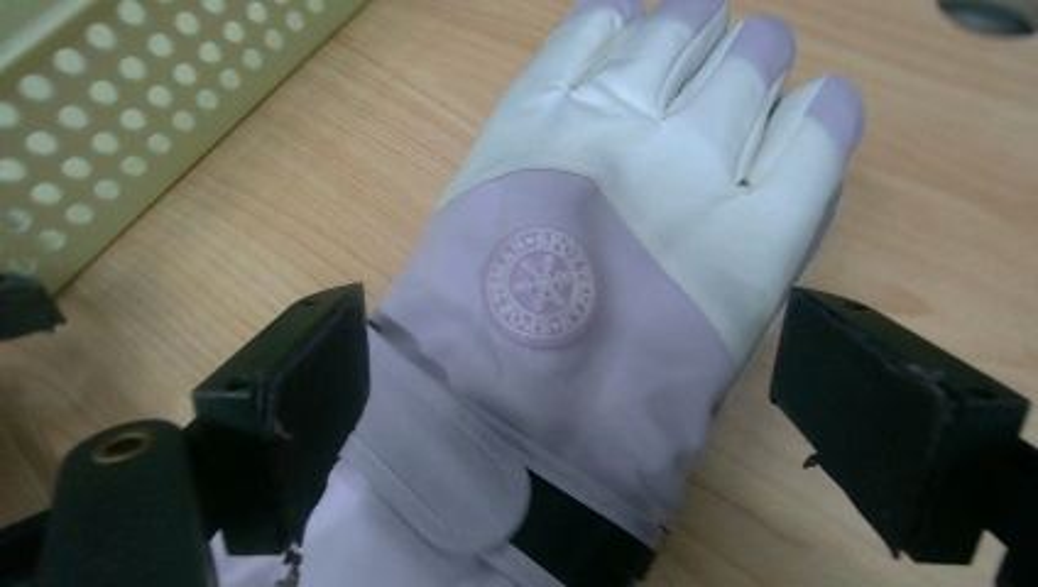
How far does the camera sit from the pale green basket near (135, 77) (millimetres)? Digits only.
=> 219
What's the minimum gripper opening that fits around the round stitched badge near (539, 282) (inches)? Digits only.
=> 1.1
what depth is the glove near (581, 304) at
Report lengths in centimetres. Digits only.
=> 12.9
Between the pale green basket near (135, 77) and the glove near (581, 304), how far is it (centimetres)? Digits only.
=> 21.7
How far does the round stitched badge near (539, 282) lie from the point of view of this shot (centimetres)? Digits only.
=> 13.1
